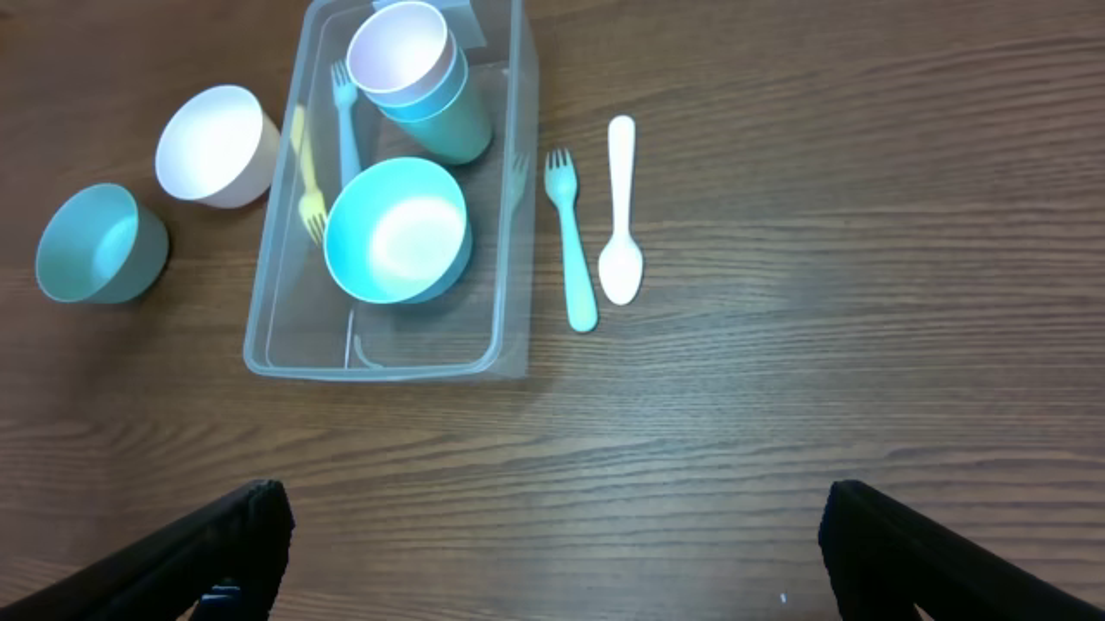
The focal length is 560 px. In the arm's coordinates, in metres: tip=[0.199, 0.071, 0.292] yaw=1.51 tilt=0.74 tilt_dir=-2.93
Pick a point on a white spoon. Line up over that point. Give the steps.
White spoon: at (618, 259)
Where the gripper would land: (655, 479)
Gap right in the image: about -0.020 m
Gap up in the image: about 0.160 m
Image right, in the arm's axes = (cos(yaw), sin(yaw)) = (cos(1.51), sin(1.51)) = (0.061, 0.998)
Image up, in the arm's axes = (-sin(yaw), cos(yaw)) = (-0.998, 0.061)
Move = gap right * image right + gap up * image up = -0.020 * (0.061, 0.998) + 0.160 * (-0.998, 0.061) = (-0.161, -0.010) m
New position = tip + move = (0.199, 0.071) + (-0.161, -0.010) = (0.038, 0.061) m
Distance to move = sqrt((-0.161)^2 + (-0.010)^2) = 0.161 m
Already lined up (within 0.02 m)? 0.161 >= 0.02, so no
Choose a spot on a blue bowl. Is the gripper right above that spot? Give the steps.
Blue bowl: at (397, 244)
Where the gripper would land: (655, 479)
Gap right in the image: about -0.202 m
Gap up in the image: about 0.185 m
Image right, in the arm's axes = (cos(yaw), sin(yaw)) = (cos(1.51), sin(1.51)) = (0.061, 0.998)
Image up, in the arm's axes = (-sin(yaw), cos(yaw)) = (-0.998, 0.061)
Move = gap right * image right + gap up * image up = -0.202 * (0.061, 0.998) + 0.185 * (-0.998, 0.061) = (-0.197, -0.190) m
New position = tip + move = (0.199, 0.071) + (-0.197, -0.190) = (0.002, -0.119) m
Distance to move = sqrt((-0.197)^2 + (-0.190)^2) = 0.274 m
Lined up (within 0.02 m)? 0.274 >= 0.02, so no
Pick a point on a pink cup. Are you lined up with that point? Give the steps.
Pink cup: at (401, 54)
Where the gripper would land: (655, 479)
Gap right in the image: about -0.157 m
Gap up in the image: about 0.286 m
Image right, in the arm's axes = (cos(yaw), sin(yaw)) = (cos(1.51), sin(1.51)) = (0.061, 0.998)
Image up, in the arm's axes = (-sin(yaw), cos(yaw)) = (-0.998, 0.061)
Move = gap right * image right + gap up * image up = -0.157 * (0.061, 0.998) + 0.286 * (-0.998, 0.061) = (-0.295, -0.139) m
New position = tip + move = (0.199, 0.071) + (-0.295, -0.139) = (-0.096, -0.068) m
Distance to move = sqrt((-0.295)^2 + (-0.139)^2) = 0.326 m
Lined up (within 0.02 m)? 0.326 >= 0.02, so no
